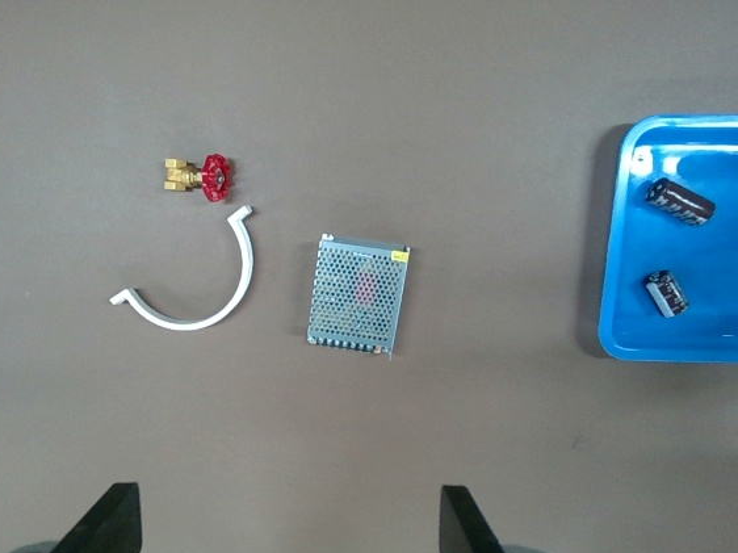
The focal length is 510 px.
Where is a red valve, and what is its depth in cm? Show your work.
Location: (217, 170)
Endpoints: (216, 154), (216, 201)
Size in the image = 201 - 154 = 47 px
Real size ≈ 5.0 cm
Distance = focal length × real size / size in the image = 510 × 5.0 / 47 = 54.3 cm
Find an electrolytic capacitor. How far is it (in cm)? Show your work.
Location: (680, 202)
Endpoints: (651, 188), (709, 217)
Size in the image = √((709 - 651)² + (217 - 188)²) = 65 px
Real size ≈ 6.8 cm
Distance = focal length × real size / size in the image = 510 × 6.8 / 65 = 53.4 cm
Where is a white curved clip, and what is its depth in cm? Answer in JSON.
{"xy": [129, 296], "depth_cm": 59.7}
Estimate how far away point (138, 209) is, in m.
0.60
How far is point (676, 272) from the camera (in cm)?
57.7
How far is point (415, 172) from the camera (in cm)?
57.4
